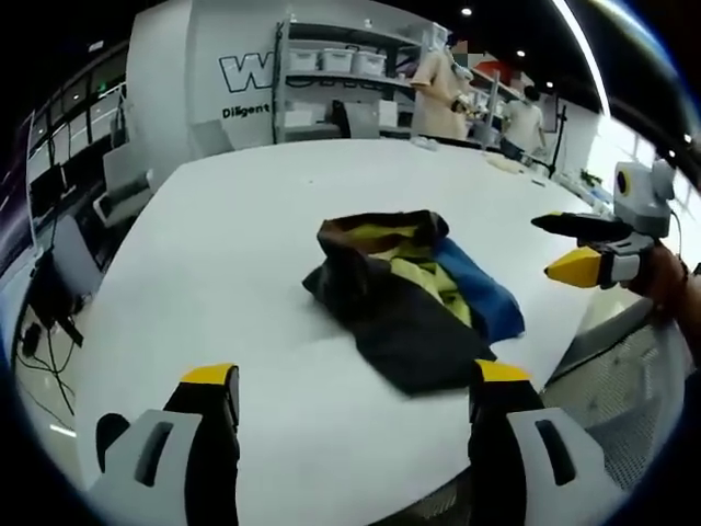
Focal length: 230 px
Query: what's the gap in depth from the spot at (484, 393) to the spot at (165, 279)
Tell me briefly.
Result: 0.182 m farther.
Query: distance from the spot at (484, 393) to the spot at (165, 279)? Tell me briefly.
Result: roughly 0.377 m
Query: How big is the depth gap between the spot at (318, 396) and the spot at (288, 431)? Tell me briefly.
Result: 0.028 m more distance.
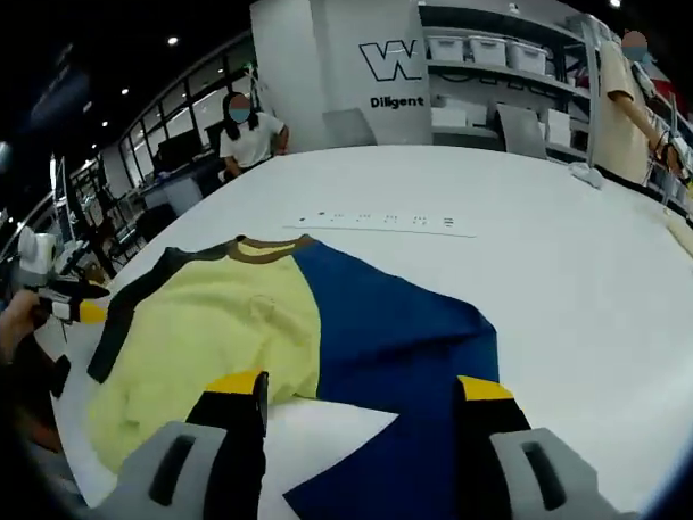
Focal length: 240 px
Query: what's the gap in depth from the spot at (165, 303) to the spot at (361, 76)
Tell me briefly.
Result: 1.657 m farther.
Query: distance from the spot at (419, 81) to the spot at (351, 125)? Tell me briefly.
Result: roughly 0.948 m
